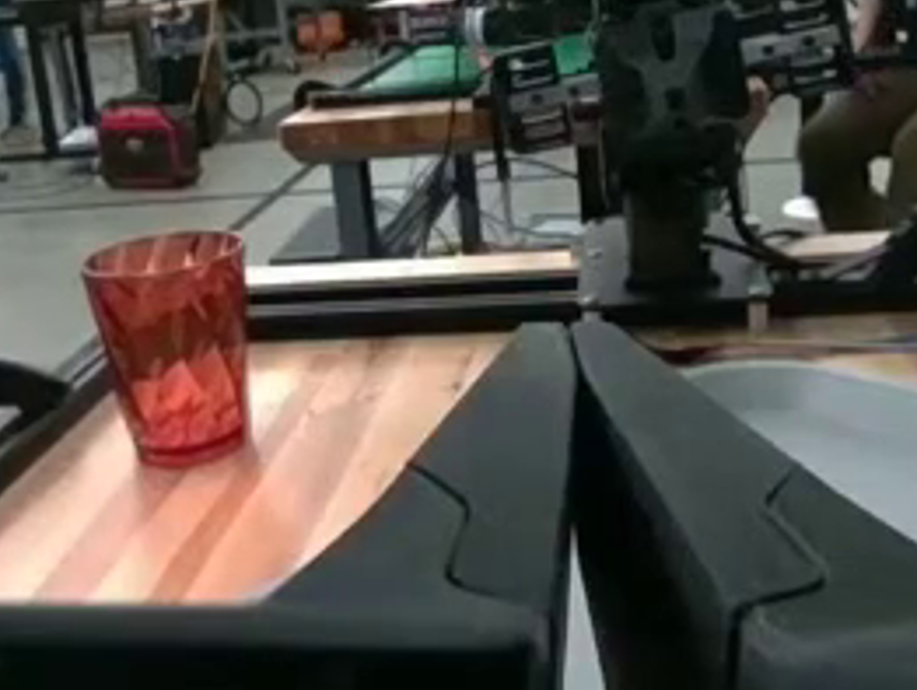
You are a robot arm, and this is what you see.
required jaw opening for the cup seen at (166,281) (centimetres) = 7.4
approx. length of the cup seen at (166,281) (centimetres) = 13.3
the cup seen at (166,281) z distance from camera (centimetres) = 60.9
